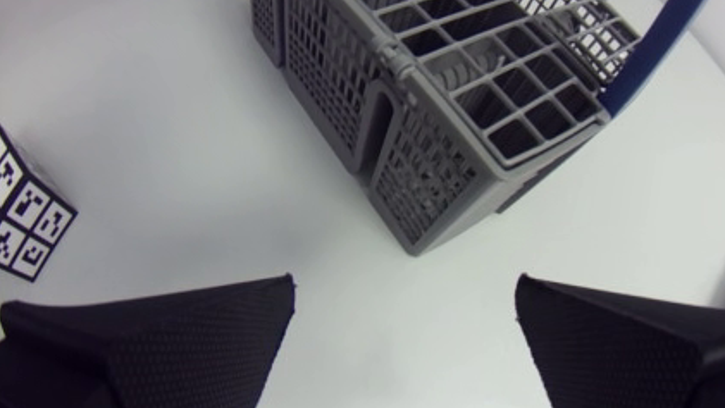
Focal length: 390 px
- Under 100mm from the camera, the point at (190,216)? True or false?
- false
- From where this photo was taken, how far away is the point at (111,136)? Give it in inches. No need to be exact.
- Approximately 9in.
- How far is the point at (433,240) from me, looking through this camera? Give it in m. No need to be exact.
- About 0.19m.
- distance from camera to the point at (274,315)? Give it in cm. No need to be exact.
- Estimated at 10cm.
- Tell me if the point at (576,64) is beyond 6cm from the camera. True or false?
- true
